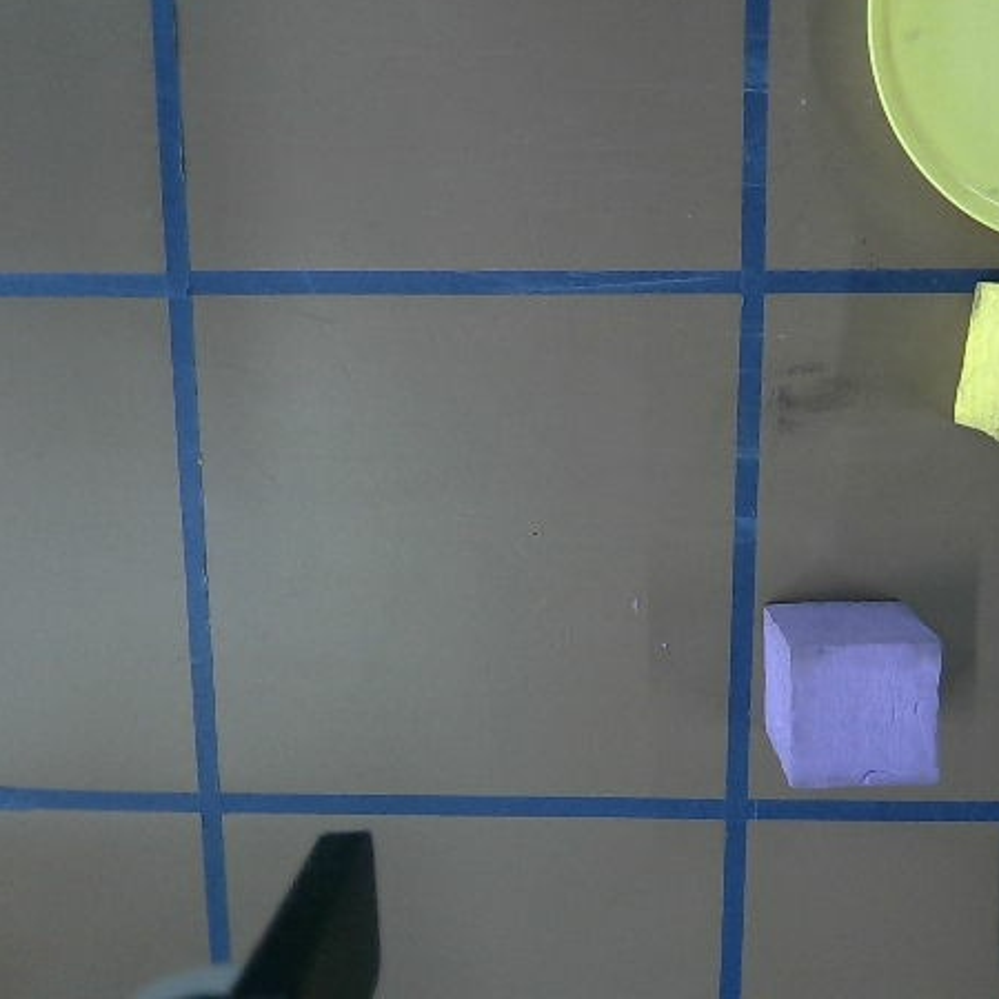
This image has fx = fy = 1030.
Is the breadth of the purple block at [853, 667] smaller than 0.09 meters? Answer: Yep.
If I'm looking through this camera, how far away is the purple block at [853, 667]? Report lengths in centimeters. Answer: The purple block at [853, 667] sits about 39.5 centimeters away.
